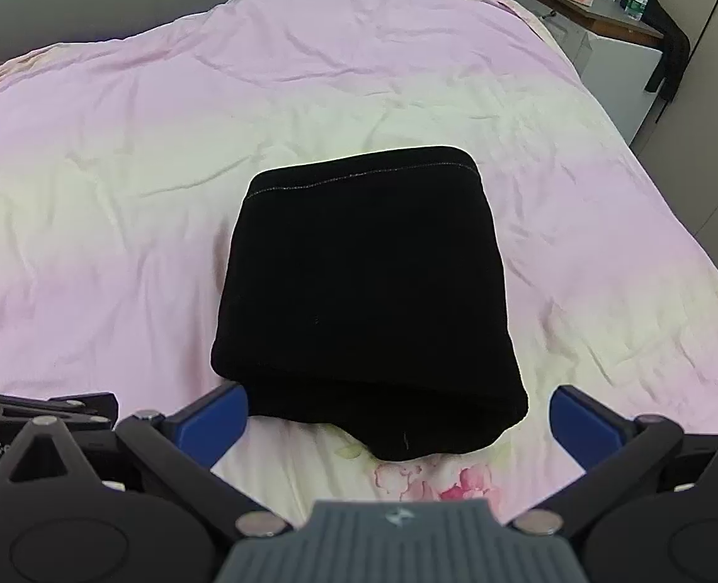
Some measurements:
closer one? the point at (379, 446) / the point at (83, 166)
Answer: point at (379, 446)
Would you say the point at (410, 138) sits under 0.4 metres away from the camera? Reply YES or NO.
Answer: NO
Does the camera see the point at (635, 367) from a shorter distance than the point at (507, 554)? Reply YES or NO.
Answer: NO
